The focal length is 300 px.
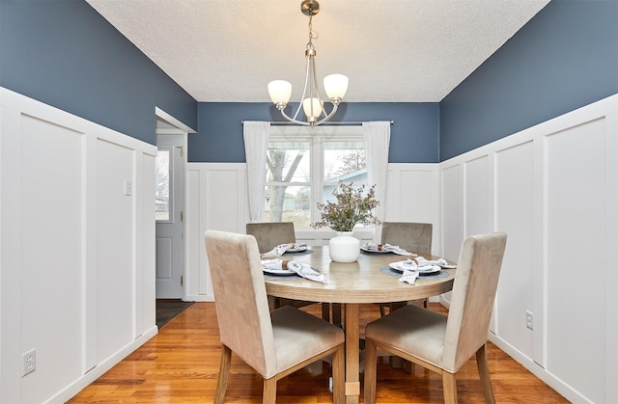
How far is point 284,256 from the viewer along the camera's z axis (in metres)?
2.10

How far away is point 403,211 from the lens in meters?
3.61

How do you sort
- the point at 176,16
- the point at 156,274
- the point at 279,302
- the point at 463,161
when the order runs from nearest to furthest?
the point at 176,16 < the point at 279,302 < the point at 463,161 < the point at 156,274

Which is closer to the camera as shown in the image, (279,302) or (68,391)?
(68,391)

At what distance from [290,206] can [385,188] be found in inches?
45.7

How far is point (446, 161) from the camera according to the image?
133 inches

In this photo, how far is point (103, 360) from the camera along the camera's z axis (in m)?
2.01

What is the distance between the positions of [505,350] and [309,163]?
2596 mm

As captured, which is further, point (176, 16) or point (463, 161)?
point (463, 161)

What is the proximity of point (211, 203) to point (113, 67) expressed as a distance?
176cm

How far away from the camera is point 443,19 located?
6.57 ft

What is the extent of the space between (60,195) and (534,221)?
290 centimetres

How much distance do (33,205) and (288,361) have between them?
148 cm

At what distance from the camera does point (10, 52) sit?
141 centimetres

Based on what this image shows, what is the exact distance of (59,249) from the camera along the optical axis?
1677mm

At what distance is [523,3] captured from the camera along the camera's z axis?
6.13ft

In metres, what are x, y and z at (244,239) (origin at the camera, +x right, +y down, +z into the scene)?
(-0.27, 0.16, 1.25)

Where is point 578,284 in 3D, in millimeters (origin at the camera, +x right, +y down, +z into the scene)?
(1489, 458, 1657)

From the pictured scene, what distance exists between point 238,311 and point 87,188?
1291 mm

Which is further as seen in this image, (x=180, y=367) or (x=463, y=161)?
(x=463, y=161)

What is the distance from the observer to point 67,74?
1.74m

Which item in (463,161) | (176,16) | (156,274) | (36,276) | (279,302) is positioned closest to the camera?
(36,276)

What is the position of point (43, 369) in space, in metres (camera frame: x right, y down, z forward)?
(-1.38, 0.88, 1.57)
